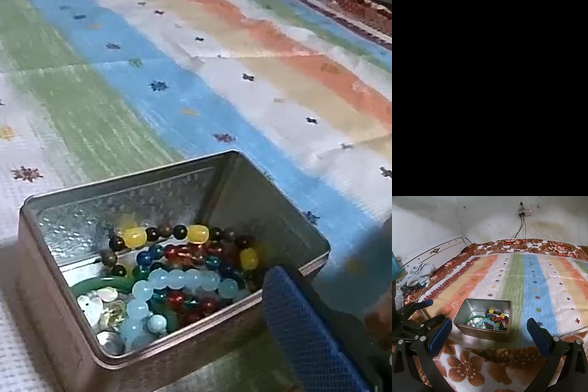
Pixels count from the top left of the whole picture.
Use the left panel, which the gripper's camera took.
Q: Ranking the point at <12, 98> and the point at <386, 333> by distance from the camera, which comes out farther?
A: point at <12, 98>
Q: The striped cloth seen at <2, 71> is how far from the camera? In millimeters, please. No need to be exact. Leave out the unit.
A: 437
Q: Camera distance of the point at <118, 178>? In millimeters, please. No need to be exact. Leave out the unit.
A: 235
Q: What's the camera's distance to the point at <382, 84>? In millimeters, please. No need to be exact. Leave out the unit.
A: 707
Q: Please tell me whether the point at <93, 295> or the point at <204, 120> is farther from the camera.
A: point at <204, 120>
